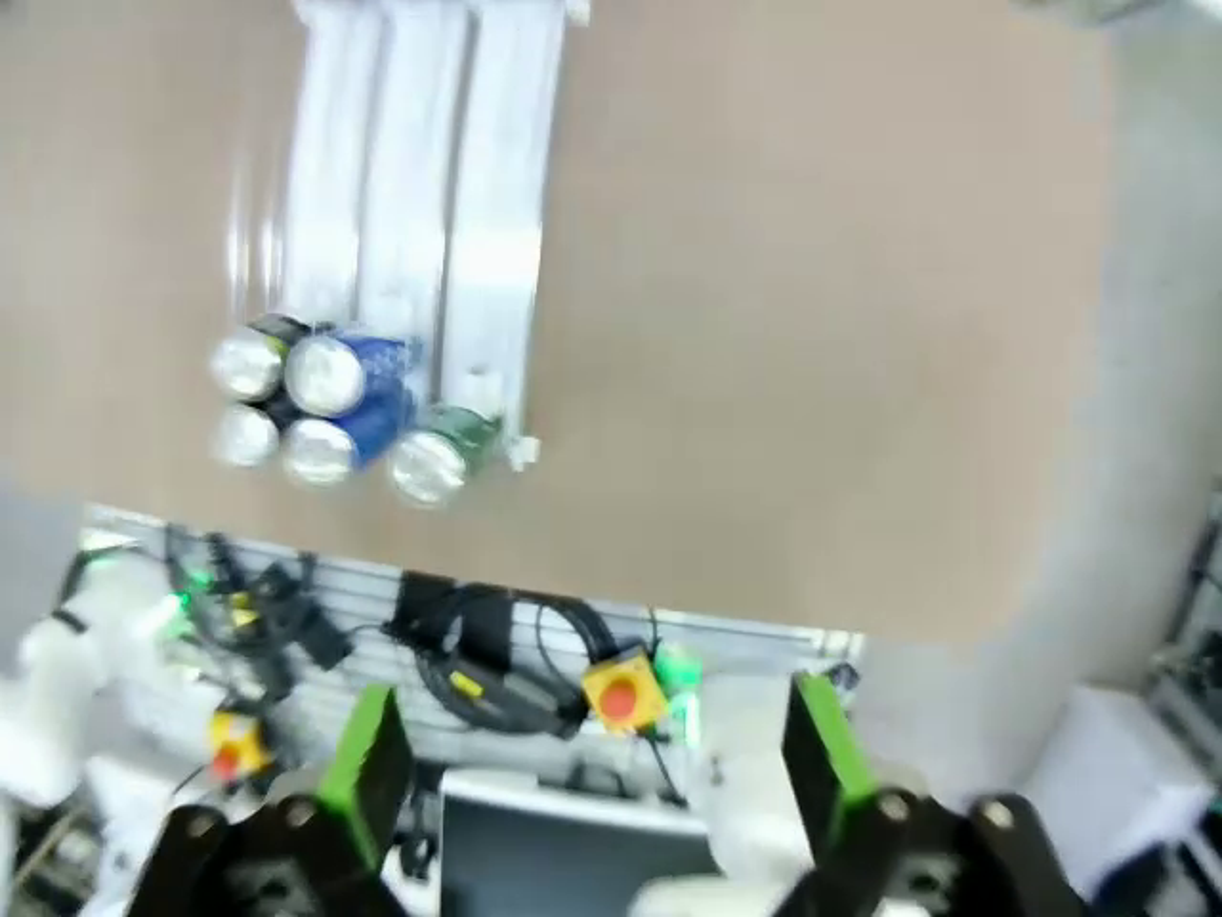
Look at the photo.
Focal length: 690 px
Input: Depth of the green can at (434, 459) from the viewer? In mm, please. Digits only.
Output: 424
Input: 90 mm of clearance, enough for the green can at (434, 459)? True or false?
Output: True
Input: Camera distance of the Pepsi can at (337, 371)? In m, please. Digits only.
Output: 0.409
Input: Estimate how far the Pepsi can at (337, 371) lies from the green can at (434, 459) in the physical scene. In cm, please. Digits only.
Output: 8.4
